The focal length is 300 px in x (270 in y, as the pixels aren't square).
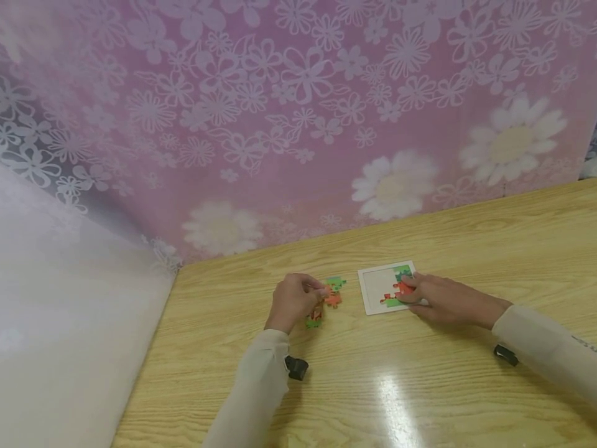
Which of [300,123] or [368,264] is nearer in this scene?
[300,123]

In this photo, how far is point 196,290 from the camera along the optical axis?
2.322ft

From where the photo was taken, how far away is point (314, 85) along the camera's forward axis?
453 mm

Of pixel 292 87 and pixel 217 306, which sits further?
pixel 217 306

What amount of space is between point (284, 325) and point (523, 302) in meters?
0.380

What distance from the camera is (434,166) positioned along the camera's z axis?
56.8cm

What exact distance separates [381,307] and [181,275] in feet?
1.635

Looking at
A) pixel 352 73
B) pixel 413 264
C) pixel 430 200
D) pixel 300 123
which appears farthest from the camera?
pixel 430 200

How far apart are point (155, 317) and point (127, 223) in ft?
0.750

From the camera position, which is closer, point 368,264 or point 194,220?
point 368,264

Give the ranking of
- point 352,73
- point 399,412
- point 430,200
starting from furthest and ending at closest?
point 430,200
point 352,73
point 399,412

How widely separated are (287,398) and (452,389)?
245 millimetres

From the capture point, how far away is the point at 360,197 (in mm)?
626

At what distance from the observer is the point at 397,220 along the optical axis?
66.8cm

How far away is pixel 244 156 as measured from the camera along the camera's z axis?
549 mm

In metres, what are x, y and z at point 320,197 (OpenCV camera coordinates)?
(0.048, -0.061, 0.625)

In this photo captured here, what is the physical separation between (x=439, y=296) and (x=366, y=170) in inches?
11.34

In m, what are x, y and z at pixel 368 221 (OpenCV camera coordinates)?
(0.160, -0.006, 0.676)

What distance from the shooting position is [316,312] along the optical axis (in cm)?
55.7

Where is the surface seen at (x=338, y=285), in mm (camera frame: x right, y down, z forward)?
(81, 134, 589)

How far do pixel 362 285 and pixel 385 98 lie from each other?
1.210ft

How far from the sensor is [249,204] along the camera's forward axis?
2.103ft

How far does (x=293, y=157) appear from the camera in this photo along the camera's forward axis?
547 mm
